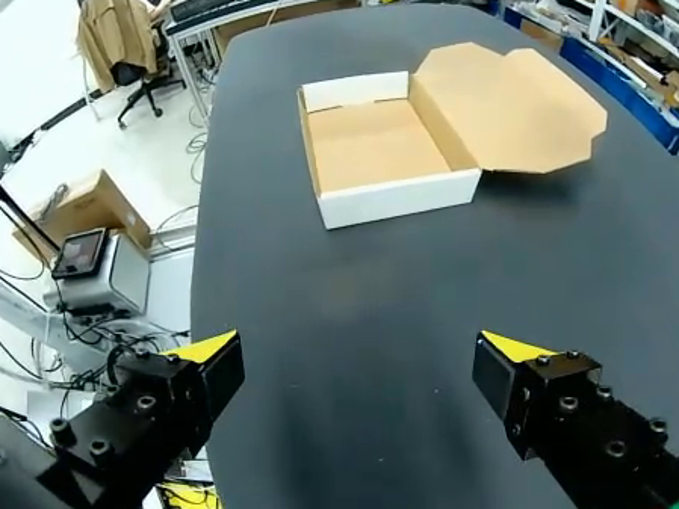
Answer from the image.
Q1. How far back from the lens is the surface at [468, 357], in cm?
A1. 20.8 cm

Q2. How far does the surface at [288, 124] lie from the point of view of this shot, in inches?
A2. 15.0 in

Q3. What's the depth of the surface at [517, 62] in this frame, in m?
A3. 0.313 m

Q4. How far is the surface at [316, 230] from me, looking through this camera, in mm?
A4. 284 mm

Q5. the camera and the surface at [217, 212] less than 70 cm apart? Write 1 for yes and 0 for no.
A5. 1

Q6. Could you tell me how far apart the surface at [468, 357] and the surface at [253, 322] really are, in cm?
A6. 16.5 cm

